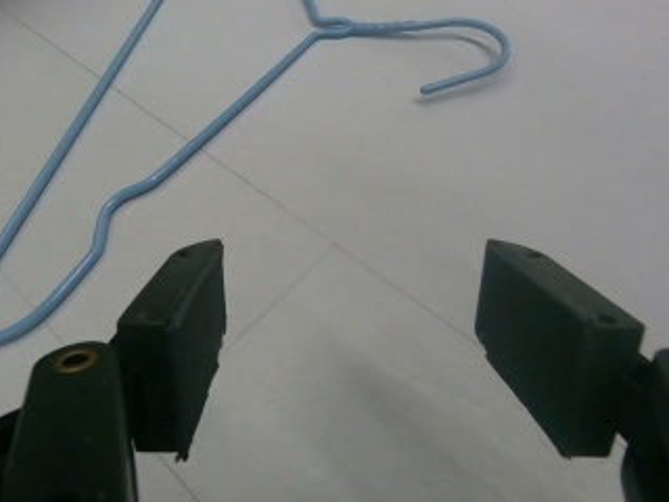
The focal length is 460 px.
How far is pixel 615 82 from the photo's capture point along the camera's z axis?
0.227 metres

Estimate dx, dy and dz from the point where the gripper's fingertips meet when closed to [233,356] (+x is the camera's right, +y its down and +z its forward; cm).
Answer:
(-3.6, 2.6, 3.6)

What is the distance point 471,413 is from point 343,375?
0.040 meters

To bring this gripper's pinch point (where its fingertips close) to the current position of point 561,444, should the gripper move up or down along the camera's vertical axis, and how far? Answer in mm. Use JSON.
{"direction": "down", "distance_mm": 23}

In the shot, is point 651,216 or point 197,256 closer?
point 197,256

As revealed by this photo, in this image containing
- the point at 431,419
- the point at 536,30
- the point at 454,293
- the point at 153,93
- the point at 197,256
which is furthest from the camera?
the point at 536,30

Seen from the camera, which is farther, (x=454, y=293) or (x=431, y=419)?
(x=454, y=293)

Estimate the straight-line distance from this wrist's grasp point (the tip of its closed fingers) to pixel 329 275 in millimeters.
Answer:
53

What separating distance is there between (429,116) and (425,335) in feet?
0.357

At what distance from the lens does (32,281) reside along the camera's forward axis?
0.530 ft

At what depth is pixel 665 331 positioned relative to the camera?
156mm

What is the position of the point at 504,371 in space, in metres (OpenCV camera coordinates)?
(0.034, 0.024, 0.094)

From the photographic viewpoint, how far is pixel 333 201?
18.4cm

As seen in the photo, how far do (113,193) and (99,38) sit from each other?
119mm

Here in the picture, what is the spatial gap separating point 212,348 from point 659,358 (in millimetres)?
75

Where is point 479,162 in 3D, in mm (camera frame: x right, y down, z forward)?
(62, -38, 197)

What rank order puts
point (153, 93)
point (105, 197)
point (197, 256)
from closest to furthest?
point (197, 256) → point (105, 197) → point (153, 93)

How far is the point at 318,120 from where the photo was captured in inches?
8.27

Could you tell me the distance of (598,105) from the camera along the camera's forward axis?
0.713 ft

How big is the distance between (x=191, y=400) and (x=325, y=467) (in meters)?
0.071

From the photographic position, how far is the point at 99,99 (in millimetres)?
216

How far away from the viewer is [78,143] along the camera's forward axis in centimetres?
20.1

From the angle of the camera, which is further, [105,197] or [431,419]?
[105,197]

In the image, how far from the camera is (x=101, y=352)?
6.5cm

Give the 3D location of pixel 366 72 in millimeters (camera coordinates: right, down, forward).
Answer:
(16, -90, 230)

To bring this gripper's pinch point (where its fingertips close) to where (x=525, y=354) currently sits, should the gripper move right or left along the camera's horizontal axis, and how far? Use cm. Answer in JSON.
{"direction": "right", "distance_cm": 3.3}

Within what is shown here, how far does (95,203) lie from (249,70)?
0.340 ft
